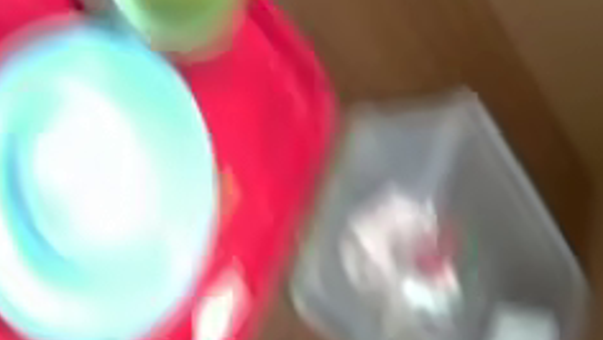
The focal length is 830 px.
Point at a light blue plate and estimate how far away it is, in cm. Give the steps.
Pixel: (83, 157)
Endpoints: (14, 48), (153, 327)
Size in pixels = sqrt((153 - 14)**2 + (327 - 48)**2) = 312 px
True size ~ 18.7 cm
Distance from the camera = focal length * true size / size in pixels = 830 * 18.7 / 312 = 49.7 cm
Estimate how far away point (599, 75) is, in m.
0.863
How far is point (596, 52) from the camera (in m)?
0.833
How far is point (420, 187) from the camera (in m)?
0.611
